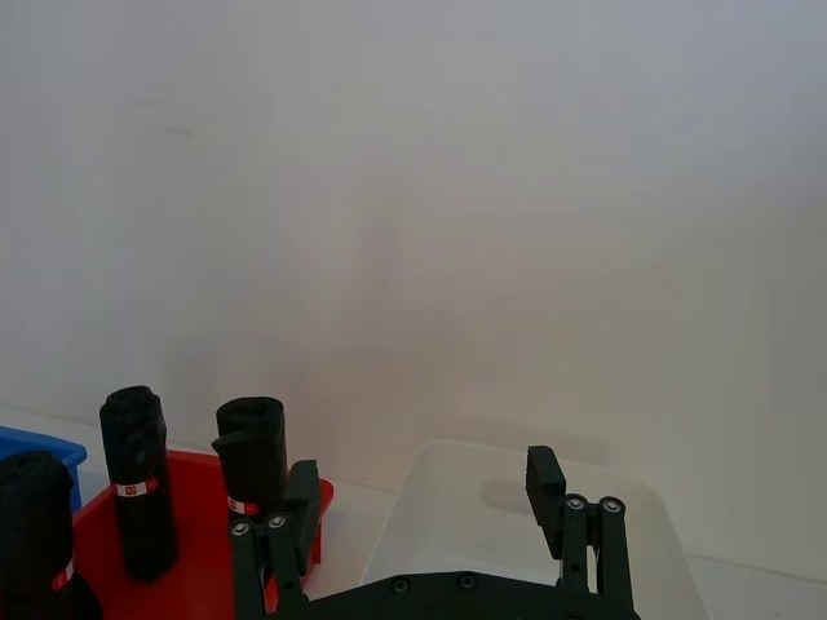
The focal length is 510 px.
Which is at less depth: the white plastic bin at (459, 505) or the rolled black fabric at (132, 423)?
Weighing the white plastic bin at (459, 505) against the rolled black fabric at (132, 423) for camera distance, the nearer is the rolled black fabric.
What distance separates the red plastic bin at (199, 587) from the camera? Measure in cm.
The picture puts the red plastic bin at (199, 587) at a depth of 41 centimetres.
